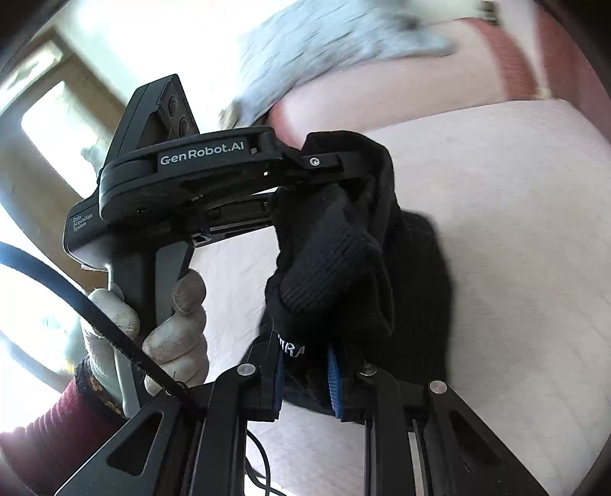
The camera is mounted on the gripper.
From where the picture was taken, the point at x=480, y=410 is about 11.9 cm away.
